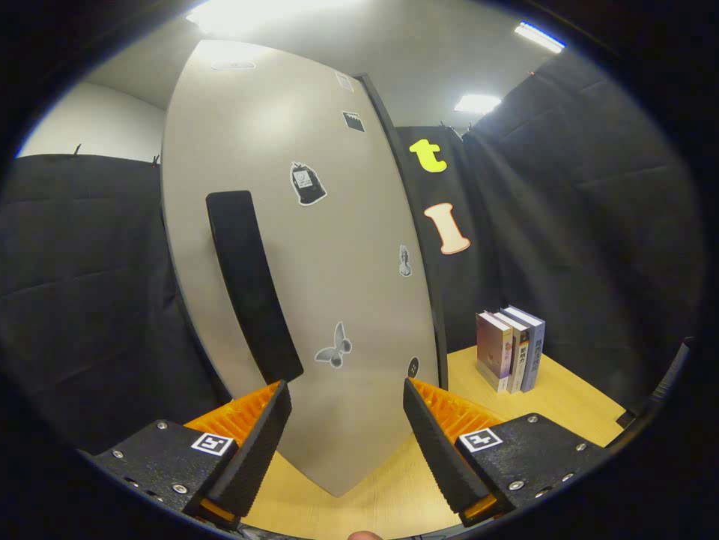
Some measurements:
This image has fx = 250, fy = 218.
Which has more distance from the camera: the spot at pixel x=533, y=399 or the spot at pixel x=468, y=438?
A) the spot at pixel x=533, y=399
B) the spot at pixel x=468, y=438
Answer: A) the spot at pixel x=533, y=399
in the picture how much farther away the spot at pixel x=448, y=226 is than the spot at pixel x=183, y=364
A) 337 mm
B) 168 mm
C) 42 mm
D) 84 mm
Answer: A) 337 mm
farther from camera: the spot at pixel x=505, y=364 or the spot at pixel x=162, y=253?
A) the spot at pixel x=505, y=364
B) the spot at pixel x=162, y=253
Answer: B) the spot at pixel x=162, y=253
